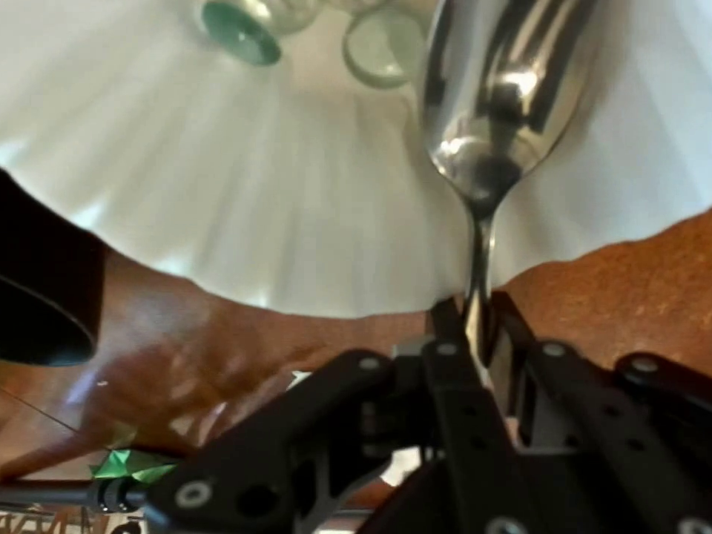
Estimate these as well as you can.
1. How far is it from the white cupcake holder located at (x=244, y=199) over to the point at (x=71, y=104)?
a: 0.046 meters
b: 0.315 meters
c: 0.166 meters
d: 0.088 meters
a: 0.046 meters
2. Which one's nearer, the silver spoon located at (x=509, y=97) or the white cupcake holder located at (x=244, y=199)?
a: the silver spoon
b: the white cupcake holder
a: the silver spoon
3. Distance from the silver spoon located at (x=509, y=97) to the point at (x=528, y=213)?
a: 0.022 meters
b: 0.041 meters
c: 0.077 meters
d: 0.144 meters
b: 0.041 meters
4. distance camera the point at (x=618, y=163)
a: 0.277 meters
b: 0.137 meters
b: 0.137 meters
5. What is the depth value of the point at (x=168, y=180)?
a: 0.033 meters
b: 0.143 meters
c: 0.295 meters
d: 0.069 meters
b: 0.143 meters
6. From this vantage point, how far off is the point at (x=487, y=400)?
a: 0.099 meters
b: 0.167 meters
a: 0.099 meters
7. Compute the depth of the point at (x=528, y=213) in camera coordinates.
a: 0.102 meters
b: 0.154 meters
b: 0.154 meters
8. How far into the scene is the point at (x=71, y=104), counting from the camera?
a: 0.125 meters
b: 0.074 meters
a: 0.125 meters
